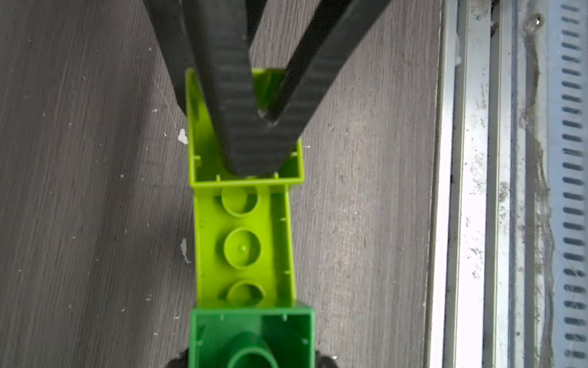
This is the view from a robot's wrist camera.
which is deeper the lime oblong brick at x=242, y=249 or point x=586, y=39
Point x=586, y=39
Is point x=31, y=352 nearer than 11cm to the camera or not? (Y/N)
N
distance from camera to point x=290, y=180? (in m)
0.095m
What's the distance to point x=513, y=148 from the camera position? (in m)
0.292m
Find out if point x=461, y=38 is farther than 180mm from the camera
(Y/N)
Y
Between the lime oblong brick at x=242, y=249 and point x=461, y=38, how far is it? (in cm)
29.2cm
